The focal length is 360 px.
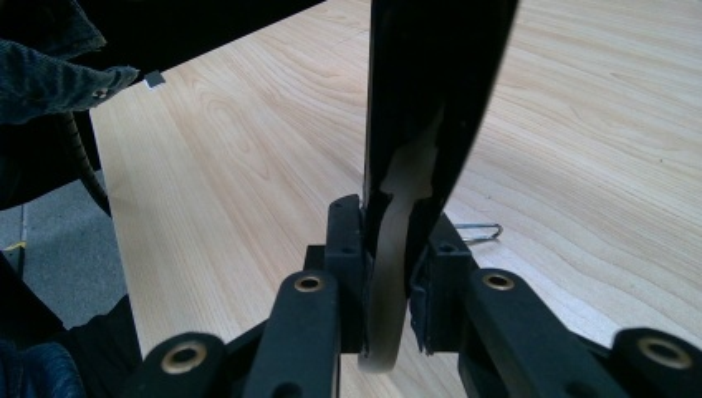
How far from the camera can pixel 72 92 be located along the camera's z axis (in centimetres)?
18.7

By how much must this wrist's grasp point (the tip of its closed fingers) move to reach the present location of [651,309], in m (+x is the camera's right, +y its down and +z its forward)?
(0.141, 0.046, 0.064)

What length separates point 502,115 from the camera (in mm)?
298

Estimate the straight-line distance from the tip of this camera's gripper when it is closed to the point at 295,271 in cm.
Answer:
13.1

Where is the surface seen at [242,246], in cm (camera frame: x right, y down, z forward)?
(-7.5, 3.2, 25.3)

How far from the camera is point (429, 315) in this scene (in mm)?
80

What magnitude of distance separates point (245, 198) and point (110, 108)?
0.29 meters

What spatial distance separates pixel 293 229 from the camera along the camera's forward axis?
0.26 metres

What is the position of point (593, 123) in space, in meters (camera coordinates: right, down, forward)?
(0.186, -0.058, 0.272)

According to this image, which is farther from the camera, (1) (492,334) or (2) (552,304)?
(2) (552,304)

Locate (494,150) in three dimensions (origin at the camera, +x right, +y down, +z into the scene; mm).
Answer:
(110, -38, 272)

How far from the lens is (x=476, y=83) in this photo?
0.163ft

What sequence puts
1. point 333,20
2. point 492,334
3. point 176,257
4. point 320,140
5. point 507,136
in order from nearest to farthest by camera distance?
point 492,334 → point 176,257 → point 507,136 → point 320,140 → point 333,20

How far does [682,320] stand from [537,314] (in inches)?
6.76

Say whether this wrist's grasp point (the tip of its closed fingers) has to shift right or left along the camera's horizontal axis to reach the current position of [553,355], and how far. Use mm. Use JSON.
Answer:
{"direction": "right", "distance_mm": 21}

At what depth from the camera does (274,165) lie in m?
0.31

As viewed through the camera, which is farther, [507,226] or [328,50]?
[328,50]

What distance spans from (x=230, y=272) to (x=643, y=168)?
0.28 metres

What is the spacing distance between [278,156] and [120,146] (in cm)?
19.0

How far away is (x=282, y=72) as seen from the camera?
1.398 ft

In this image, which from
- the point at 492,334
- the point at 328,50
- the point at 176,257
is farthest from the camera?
the point at 328,50

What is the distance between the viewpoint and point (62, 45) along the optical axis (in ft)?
0.62

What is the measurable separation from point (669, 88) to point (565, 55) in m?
0.09

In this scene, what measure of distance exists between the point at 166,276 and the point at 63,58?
14.3 centimetres

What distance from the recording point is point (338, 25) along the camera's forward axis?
0.49m

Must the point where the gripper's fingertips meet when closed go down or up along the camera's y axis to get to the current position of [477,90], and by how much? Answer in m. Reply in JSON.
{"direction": "up", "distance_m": 0.024}

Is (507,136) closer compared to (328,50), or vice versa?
(507,136)
